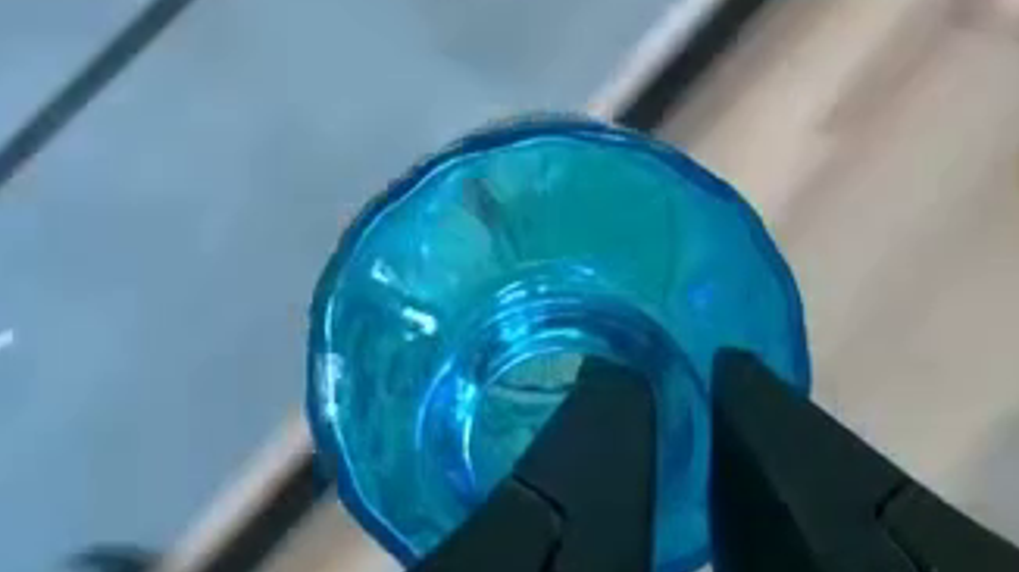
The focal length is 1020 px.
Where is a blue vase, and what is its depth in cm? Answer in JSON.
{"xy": [557, 248], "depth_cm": 11.7}
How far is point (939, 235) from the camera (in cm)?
46.8
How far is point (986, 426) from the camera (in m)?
0.429
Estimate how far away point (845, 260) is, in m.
0.476
